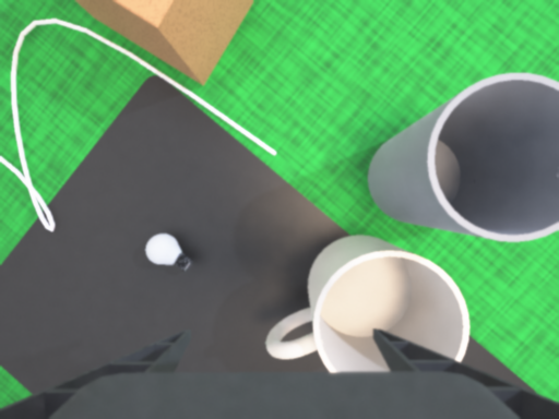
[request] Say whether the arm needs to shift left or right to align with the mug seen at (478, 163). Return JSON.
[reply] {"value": "right"}
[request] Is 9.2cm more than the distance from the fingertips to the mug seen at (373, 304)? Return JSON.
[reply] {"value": false}
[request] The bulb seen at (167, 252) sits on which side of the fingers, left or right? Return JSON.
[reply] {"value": "left"}
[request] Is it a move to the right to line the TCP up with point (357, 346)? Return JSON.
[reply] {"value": true}
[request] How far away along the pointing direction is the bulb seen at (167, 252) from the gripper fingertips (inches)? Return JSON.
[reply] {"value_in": 4.2}
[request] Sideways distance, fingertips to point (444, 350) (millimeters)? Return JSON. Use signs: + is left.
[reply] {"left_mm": -100}
